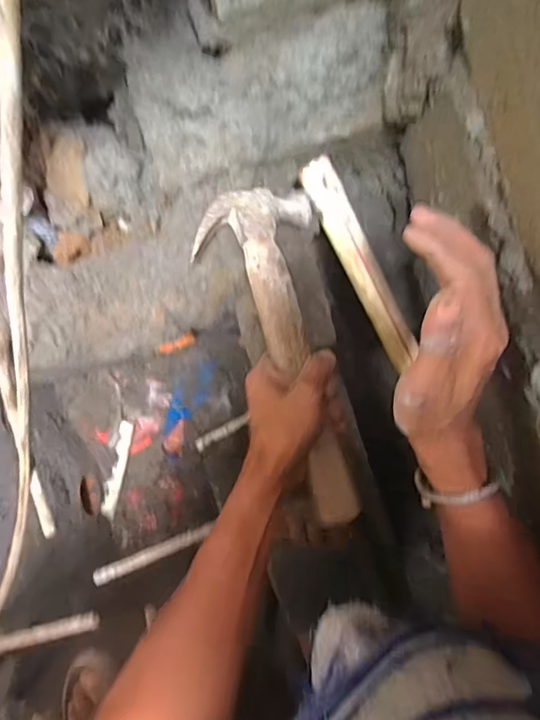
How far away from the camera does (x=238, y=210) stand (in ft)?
1.405

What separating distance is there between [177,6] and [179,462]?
2.322 feet

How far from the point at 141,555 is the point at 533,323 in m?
0.402

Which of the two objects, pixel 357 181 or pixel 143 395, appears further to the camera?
pixel 143 395

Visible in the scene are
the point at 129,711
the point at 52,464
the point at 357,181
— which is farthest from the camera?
the point at 52,464

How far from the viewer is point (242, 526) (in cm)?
34.3

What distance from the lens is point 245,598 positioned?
0.331m

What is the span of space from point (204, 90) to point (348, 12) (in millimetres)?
133

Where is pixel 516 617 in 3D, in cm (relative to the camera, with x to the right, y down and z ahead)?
(15.9, 16.6, 30.1)

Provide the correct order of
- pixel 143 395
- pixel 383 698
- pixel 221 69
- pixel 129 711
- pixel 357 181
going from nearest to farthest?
1. pixel 383 698
2. pixel 129 711
3. pixel 221 69
4. pixel 357 181
5. pixel 143 395

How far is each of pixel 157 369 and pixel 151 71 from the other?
1.884 ft

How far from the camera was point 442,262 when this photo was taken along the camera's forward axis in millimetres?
272

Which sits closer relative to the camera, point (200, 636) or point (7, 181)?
point (7, 181)

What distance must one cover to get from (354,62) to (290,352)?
25.4cm

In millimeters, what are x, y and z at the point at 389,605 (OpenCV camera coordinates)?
(118, 243, 461)

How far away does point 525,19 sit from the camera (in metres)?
0.241

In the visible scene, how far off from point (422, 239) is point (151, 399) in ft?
2.279

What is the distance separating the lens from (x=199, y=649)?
0.309 m

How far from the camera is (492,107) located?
295 millimetres

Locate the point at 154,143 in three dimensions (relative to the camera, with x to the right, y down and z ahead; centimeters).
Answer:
(-10.7, -20.1, 43.5)

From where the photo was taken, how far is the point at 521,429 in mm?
371

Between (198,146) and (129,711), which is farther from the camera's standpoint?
(198,146)

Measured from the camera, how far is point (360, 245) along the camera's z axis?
0.457m
